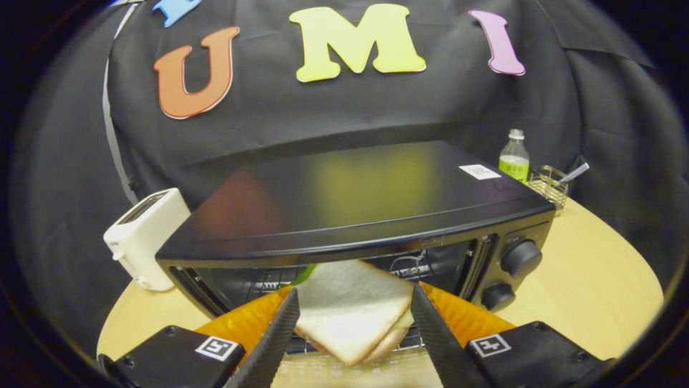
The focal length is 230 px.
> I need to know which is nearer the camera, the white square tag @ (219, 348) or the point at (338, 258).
white square tag @ (219, 348)
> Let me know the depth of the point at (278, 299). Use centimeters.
12.7
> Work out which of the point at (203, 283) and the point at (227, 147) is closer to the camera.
point at (203, 283)
